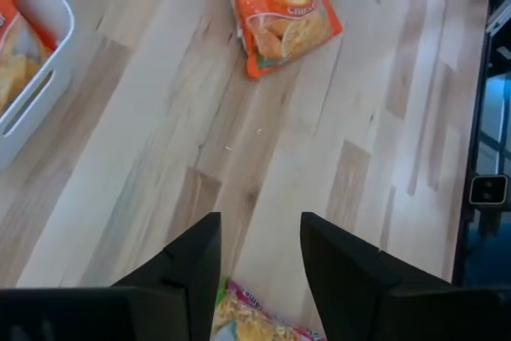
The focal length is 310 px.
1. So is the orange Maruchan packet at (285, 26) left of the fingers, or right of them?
right
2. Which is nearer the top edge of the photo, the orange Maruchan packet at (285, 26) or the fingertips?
the orange Maruchan packet at (285, 26)
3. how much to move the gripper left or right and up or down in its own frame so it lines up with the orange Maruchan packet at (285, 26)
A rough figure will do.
right by 2 in and up by 4 in
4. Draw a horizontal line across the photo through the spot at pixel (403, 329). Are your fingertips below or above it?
above
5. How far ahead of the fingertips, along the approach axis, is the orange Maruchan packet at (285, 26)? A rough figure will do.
10 in
